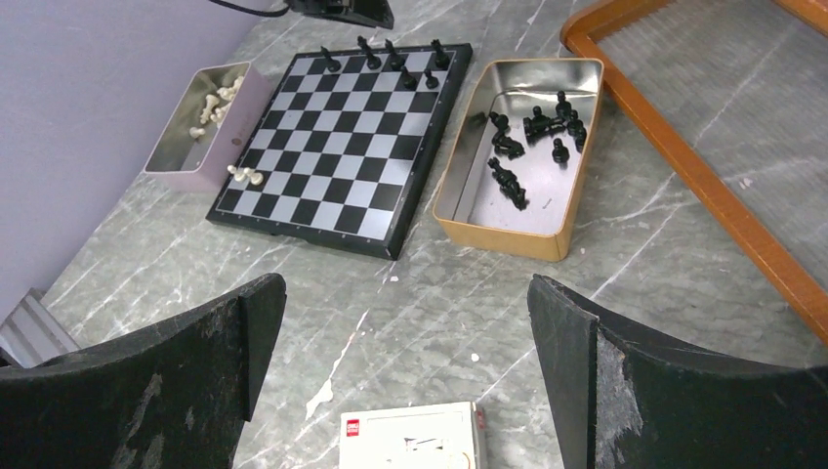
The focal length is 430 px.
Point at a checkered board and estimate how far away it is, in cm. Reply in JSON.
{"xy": [343, 144], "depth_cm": 50.9}
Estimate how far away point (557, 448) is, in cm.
31.0
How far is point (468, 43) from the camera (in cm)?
51.4
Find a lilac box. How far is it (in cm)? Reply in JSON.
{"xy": [187, 155], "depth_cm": 63.9}
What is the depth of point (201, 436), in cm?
9.4
